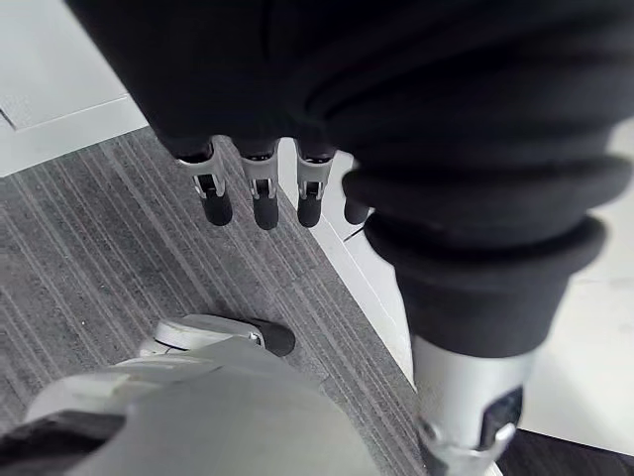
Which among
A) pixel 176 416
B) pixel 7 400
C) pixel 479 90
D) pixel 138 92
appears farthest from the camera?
pixel 7 400

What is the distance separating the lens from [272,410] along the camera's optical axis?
0.396ft

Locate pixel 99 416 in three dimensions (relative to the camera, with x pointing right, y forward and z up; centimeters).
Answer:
(-6.9, 9.1, -5.2)

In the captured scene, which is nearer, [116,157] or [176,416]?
[176,416]

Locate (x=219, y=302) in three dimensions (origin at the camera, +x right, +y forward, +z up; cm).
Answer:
(-21.3, 60.5, -11.5)

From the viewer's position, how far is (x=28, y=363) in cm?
49.9

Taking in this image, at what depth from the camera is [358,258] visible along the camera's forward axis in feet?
1.983

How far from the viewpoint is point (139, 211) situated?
0.581 metres

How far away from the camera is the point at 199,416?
0.103 metres

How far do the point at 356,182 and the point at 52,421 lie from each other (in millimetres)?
107

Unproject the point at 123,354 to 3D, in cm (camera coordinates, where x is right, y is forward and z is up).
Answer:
(-36.8, 54.7, -19.8)

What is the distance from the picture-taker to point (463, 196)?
5.0 cm

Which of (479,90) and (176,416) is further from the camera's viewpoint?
(176,416)

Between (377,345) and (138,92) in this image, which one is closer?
(138,92)

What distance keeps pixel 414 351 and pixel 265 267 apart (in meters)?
0.581

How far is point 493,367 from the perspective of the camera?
64 millimetres

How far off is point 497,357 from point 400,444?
74.5 centimetres

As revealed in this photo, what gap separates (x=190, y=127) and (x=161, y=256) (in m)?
0.582

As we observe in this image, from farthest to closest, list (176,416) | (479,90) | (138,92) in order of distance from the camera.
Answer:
(176,416) → (138,92) → (479,90)

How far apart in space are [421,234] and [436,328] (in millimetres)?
22

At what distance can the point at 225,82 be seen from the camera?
60 mm

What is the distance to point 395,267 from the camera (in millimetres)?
68

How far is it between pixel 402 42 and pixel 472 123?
0.050 ft
